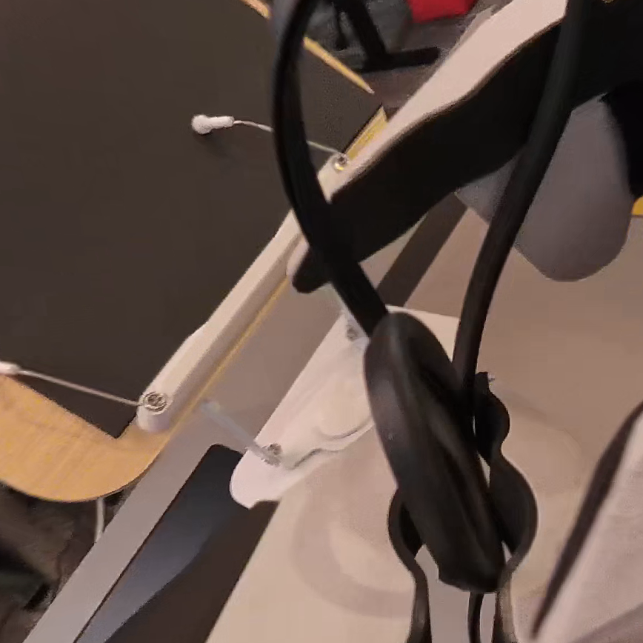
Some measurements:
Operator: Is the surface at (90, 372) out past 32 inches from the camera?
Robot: no
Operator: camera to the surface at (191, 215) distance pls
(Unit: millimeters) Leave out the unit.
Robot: 418
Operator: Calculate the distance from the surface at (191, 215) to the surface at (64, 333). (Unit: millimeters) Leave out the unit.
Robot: 102
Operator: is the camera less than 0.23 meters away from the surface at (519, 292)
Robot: no
